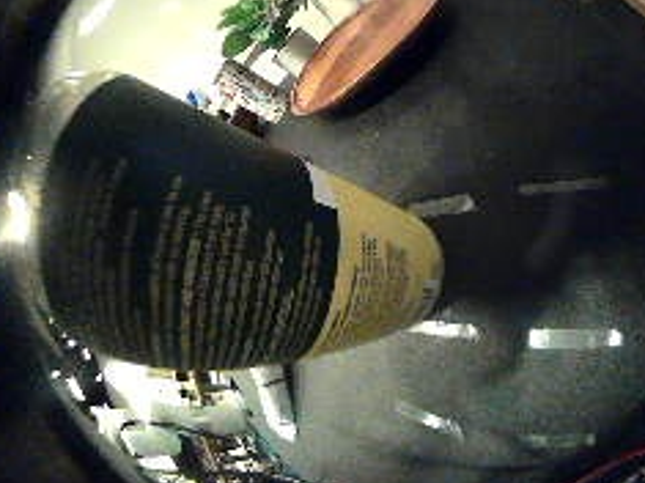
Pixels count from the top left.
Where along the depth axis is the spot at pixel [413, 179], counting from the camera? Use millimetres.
130 mm.
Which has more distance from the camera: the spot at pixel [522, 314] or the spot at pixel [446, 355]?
The spot at pixel [446, 355].
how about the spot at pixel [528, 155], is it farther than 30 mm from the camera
Yes.
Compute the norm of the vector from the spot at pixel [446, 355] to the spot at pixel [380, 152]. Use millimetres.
160 mm.
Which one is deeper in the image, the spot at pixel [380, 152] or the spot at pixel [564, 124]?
The spot at pixel [380, 152].
